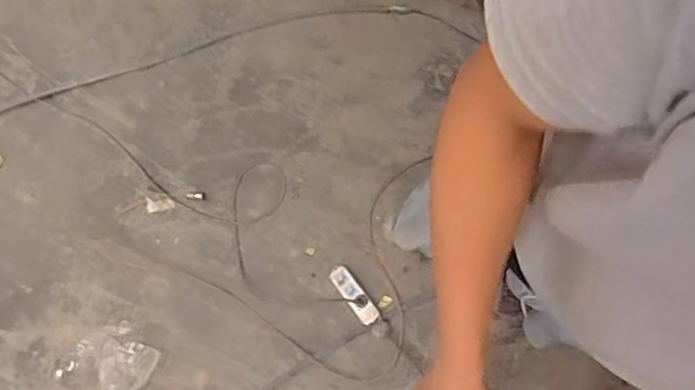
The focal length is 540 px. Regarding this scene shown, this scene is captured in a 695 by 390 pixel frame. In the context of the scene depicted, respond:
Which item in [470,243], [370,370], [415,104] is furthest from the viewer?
[415,104]

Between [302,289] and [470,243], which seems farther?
[302,289]

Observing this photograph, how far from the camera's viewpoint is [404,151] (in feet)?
5.12

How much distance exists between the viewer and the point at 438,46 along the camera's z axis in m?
1.60

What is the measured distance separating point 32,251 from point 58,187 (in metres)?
0.19

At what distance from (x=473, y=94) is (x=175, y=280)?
1286 mm

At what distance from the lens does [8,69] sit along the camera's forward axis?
1.63 meters

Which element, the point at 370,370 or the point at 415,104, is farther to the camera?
the point at 415,104

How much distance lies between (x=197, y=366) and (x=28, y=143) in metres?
0.82

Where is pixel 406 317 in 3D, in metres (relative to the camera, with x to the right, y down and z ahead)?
(0.158, 0.331, 1.464)

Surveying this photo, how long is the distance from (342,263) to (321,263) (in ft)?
0.20

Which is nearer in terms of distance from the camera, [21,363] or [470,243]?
[470,243]

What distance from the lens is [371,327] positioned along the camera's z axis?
144.1 cm

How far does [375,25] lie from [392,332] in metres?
0.89

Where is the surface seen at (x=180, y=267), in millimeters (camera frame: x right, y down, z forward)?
(-464, 200, 1507)

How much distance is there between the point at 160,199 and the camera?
1548 mm

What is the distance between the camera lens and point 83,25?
1644mm

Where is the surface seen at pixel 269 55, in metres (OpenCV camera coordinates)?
(-0.233, -0.419, 1.630)

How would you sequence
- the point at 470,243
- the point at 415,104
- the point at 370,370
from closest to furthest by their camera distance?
1. the point at 470,243
2. the point at 370,370
3. the point at 415,104

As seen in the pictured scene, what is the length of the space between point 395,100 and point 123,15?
2.857 feet

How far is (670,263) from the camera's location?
0.879ft

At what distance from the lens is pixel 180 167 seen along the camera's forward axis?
156.2 cm

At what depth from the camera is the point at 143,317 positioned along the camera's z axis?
1.50 meters
